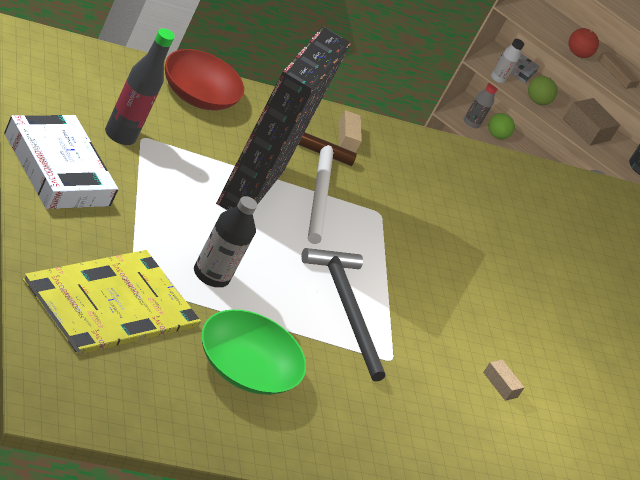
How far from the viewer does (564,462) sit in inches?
135.95

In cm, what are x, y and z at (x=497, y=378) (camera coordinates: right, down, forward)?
(30.7, 24.0, 351.7)

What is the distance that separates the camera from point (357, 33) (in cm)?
590.7

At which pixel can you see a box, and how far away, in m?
(503, 380), 3.507 m

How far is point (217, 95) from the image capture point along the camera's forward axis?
3.827 metres

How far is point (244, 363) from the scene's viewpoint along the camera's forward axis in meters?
3.298

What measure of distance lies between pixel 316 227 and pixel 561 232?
0.599 metres

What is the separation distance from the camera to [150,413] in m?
3.129

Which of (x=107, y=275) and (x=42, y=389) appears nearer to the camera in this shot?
(x=42, y=389)

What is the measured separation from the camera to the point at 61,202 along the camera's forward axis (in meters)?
3.392

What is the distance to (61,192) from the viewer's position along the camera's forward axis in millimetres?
3373

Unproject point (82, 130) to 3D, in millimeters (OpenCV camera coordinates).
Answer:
(-411, -189, 3515)

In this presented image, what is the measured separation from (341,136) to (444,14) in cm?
239.2

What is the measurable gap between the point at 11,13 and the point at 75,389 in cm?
236.0

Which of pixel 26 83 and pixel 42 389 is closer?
pixel 42 389

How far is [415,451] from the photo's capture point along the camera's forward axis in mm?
3317

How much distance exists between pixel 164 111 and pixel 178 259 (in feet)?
1.327

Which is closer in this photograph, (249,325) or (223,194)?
(249,325)
